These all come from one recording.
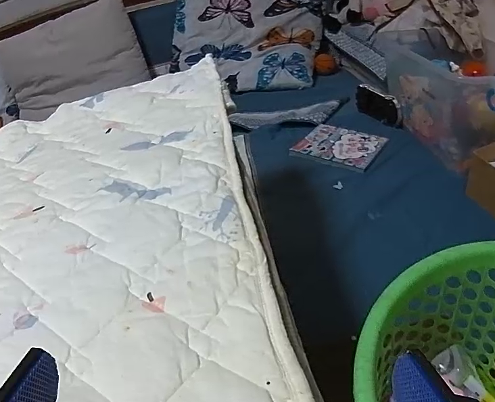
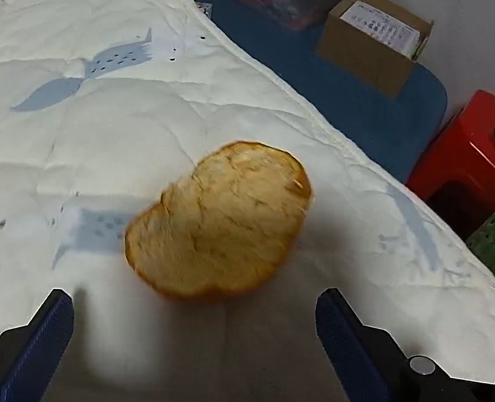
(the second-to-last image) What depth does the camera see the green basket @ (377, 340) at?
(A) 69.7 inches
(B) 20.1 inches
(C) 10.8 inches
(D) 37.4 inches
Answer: C
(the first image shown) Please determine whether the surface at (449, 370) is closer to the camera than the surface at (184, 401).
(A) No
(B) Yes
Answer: A
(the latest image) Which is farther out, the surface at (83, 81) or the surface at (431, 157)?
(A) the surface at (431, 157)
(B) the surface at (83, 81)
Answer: A
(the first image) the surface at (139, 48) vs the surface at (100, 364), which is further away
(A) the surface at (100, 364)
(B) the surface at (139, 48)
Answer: B
